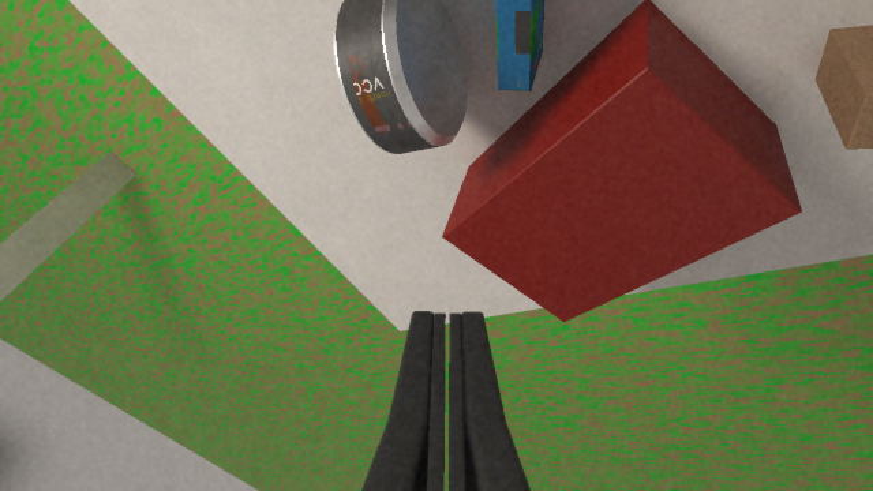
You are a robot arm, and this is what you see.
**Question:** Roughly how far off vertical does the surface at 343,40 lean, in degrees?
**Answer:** 42 deg

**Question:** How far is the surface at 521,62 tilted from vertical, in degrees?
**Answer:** 90 deg

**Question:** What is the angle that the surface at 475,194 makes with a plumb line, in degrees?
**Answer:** 0 deg

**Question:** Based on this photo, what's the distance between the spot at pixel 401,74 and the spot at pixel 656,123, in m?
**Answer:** 0.11 m

